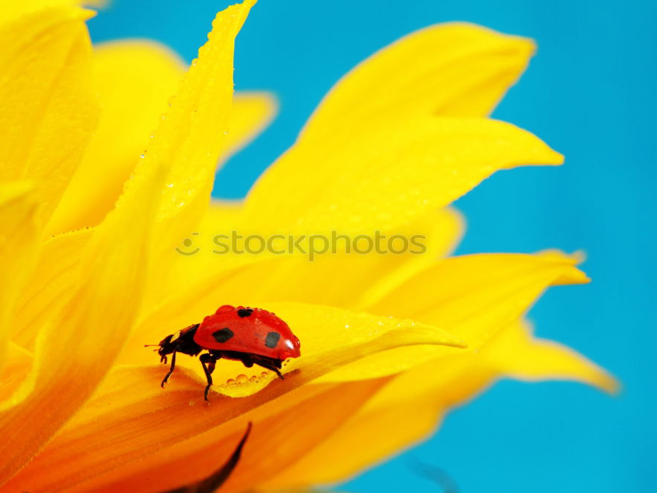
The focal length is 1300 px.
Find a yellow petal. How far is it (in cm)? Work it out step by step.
Pixel: (181, 418)
Opposite edges: (10, 488), (436, 329)
Size in pixels = √((436 − 10)² + (488 − 329)²) = 455 px
Actual size ≈ 2.4 cm
Depth = focal length × actual size ÷ size in pixels = 1300 × 2.4 ÷ 455 = 6.9 cm
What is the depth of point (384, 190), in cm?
7.9
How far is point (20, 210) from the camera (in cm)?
5.8
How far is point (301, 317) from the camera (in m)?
0.074
